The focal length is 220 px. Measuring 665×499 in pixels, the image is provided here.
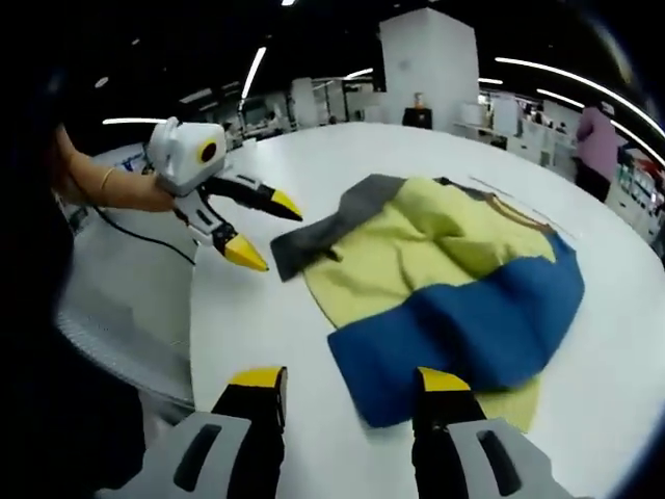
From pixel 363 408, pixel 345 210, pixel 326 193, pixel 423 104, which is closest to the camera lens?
pixel 363 408

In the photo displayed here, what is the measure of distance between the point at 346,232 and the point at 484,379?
18.8 centimetres

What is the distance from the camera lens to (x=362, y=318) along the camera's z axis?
171mm

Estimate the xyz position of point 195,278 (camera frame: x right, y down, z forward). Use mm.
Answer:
(-200, 15, 248)

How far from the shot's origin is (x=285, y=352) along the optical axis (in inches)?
6.18

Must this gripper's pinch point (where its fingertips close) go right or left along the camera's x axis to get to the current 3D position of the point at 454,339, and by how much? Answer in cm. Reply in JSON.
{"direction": "right", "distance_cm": 6.3}

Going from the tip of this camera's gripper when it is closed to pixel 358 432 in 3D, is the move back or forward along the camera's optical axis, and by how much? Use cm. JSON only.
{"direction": "back", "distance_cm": 2.0}

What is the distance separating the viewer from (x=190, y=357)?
0.157 meters

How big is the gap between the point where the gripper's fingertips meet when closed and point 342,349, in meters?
0.029

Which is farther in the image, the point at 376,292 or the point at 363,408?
the point at 376,292

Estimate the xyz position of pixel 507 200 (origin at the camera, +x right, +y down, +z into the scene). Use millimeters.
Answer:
(312, -129, 323)

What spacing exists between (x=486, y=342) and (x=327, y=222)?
0.739 ft

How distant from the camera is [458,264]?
20.7 centimetres

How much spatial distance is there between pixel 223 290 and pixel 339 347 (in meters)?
0.149

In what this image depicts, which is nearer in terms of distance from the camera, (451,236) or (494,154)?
(451,236)

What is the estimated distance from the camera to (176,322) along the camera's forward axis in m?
0.181

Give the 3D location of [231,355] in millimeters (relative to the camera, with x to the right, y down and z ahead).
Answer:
(-95, 74, 158)

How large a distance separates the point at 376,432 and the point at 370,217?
20.9 centimetres

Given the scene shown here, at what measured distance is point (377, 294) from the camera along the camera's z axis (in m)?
0.190

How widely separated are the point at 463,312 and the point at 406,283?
64 millimetres

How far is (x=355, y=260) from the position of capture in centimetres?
22.5

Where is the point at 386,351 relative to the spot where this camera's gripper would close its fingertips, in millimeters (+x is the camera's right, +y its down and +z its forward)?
(18, 4, 18)

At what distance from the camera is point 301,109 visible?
441.2 cm

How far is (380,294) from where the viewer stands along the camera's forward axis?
0.621 ft

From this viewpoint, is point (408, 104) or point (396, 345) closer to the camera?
point (396, 345)

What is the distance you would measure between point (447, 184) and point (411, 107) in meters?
2.893

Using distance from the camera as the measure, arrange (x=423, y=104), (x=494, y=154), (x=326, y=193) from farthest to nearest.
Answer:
(x=423, y=104)
(x=494, y=154)
(x=326, y=193)
